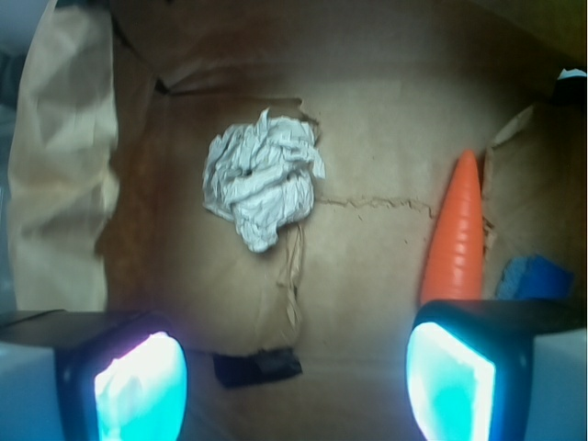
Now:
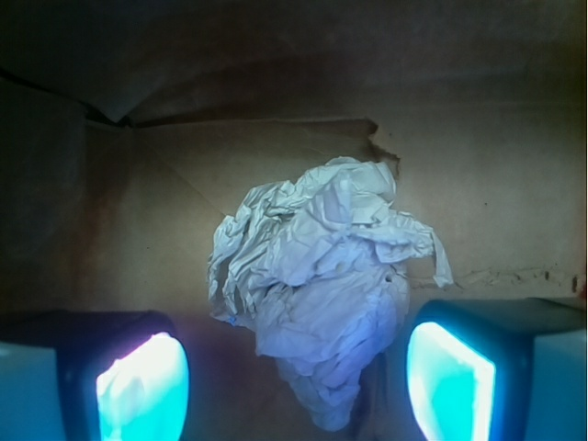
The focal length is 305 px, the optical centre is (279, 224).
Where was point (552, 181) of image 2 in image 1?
[418, 147]
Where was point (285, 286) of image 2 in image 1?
[241, 171]
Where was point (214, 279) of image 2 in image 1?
[207, 174]
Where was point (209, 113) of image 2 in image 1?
[215, 91]
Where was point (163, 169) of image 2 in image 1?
[185, 121]
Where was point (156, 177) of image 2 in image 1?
[180, 126]
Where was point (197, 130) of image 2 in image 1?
[207, 100]
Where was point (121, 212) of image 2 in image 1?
[157, 144]
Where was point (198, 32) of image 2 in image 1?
[213, 46]
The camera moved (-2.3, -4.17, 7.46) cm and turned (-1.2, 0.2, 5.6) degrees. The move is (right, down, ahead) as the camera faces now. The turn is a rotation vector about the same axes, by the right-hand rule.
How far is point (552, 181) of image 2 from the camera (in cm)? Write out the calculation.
In image 1: (418, 147)
Lens distortion: too large to triangulate
Estimated depth ≈ 10.2 cm
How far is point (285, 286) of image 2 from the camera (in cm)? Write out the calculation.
In image 1: (241, 171)
Lens distortion: small
Without the rotation = (241, 171) rotated by (1.2, -0.2, -5.6) degrees = (234, 168)
Disparity in y = 168 - 286 = -118 px
Pixels from centre = 168 - 224 = -56 px
Depth = (focal length × move down - pixels from centre × move ahead) / disparity = (305 × (-4.17) - (-56) × 7.46) / (-118) = (-1271.85 - (-417.76)) / (-118) = -854.09 / (-118) = 7.2 cm
